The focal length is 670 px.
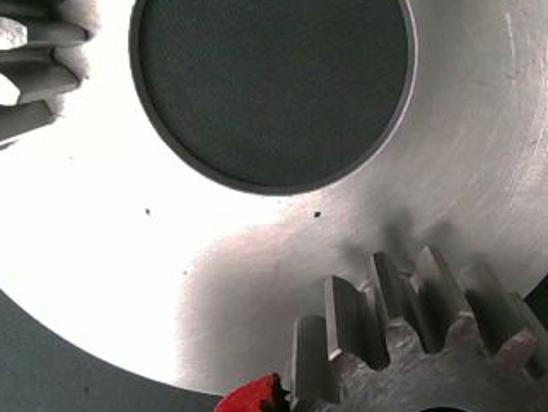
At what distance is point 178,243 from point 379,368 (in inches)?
2.23

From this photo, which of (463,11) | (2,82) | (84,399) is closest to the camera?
(2,82)

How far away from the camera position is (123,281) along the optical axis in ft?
0.425

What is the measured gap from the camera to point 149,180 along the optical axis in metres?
0.125

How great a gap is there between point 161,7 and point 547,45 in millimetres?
70

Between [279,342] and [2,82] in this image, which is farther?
[279,342]

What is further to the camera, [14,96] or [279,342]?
[279,342]

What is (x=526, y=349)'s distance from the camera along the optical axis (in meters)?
0.080

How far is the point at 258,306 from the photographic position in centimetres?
12.9

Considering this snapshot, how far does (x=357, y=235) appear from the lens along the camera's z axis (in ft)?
0.413

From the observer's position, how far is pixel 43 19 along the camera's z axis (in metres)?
0.107

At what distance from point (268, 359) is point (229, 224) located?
0.028 m

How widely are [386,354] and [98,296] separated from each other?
0.222 ft

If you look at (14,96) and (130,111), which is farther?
(130,111)

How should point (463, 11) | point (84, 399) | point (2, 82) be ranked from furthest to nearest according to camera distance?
point (84, 399), point (463, 11), point (2, 82)

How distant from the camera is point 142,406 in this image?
0.142 m

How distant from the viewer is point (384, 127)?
0.126 metres

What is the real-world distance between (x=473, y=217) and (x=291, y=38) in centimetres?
4.8

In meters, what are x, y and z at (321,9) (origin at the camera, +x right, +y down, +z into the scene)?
(0.009, -0.036, 0.123)

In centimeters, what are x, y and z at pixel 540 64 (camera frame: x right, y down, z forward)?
(4.9, -2.6, 11.8)

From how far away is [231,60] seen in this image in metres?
0.125

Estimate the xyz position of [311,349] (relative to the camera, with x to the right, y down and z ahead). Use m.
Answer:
(0.005, 0.020, 0.091)

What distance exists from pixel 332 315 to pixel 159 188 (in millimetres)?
49
